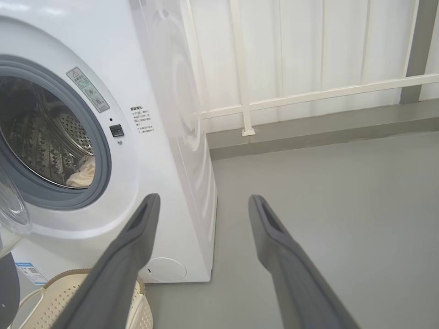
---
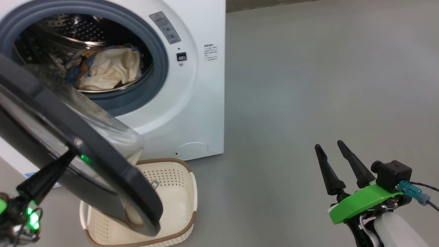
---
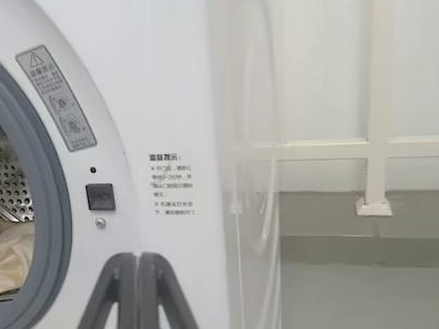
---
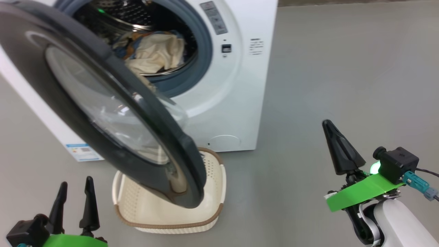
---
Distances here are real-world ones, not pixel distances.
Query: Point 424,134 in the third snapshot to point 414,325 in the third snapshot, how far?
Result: The distance is about 18.8 inches.
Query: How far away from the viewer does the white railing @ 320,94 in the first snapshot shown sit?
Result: Roughly 49.5 inches.
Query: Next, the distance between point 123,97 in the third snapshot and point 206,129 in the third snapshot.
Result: approx 2.3 inches
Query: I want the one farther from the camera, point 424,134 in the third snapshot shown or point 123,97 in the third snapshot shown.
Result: Point 424,134 in the third snapshot shown is deeper.
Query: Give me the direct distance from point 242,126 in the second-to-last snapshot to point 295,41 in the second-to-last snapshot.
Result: Approximately 35.7 inches.
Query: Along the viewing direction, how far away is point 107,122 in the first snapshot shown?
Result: Depth: 15.4 inches.
